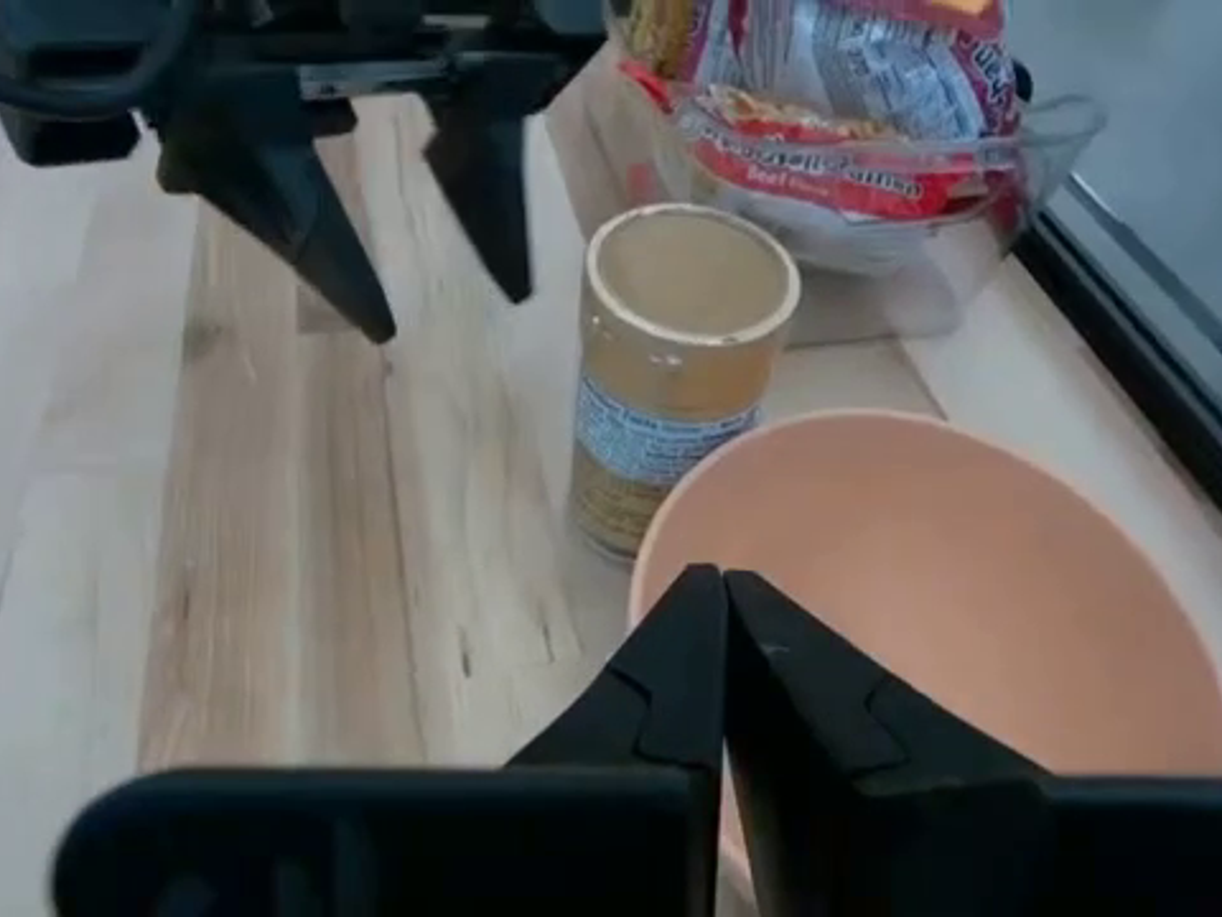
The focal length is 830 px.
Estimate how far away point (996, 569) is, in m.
0.254
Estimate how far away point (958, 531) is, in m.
0.257
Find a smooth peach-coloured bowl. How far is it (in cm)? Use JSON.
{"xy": [920, 536], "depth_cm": 26.2}
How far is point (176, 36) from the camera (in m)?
0.201
